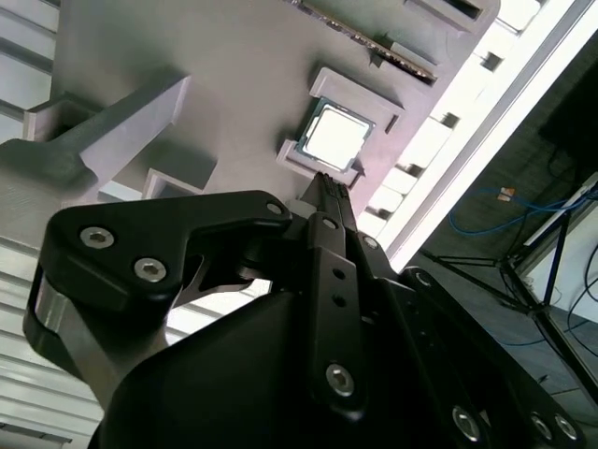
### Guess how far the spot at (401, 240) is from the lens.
Its depth is about 29.2 cm.

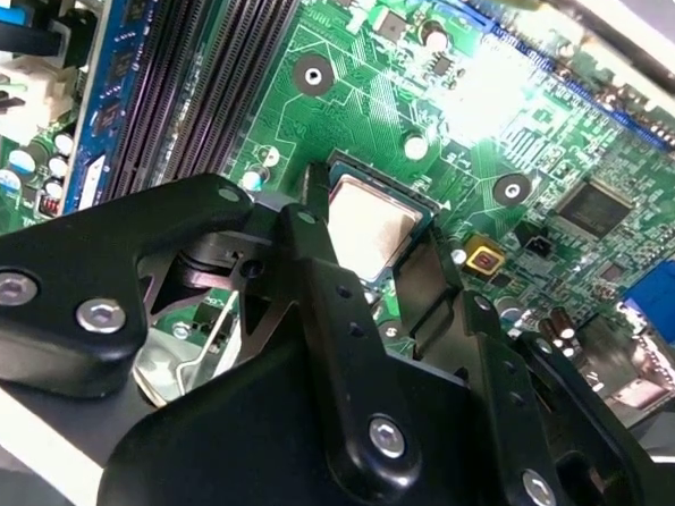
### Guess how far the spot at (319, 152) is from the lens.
Its depth is about 14.5 cm.

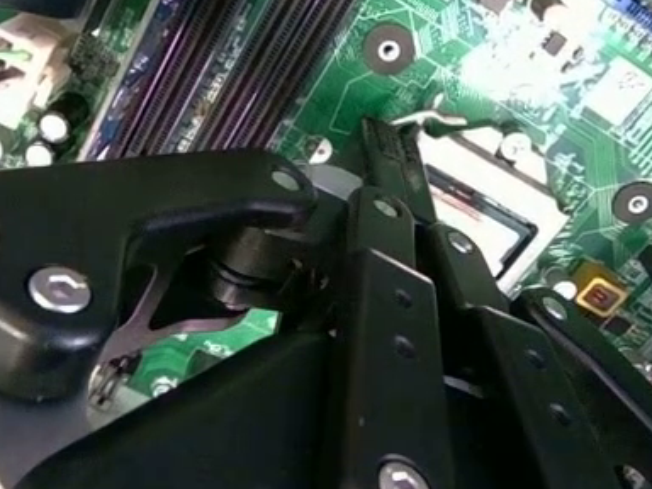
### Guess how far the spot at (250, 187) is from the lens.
Its depth is about 10.5 cm.

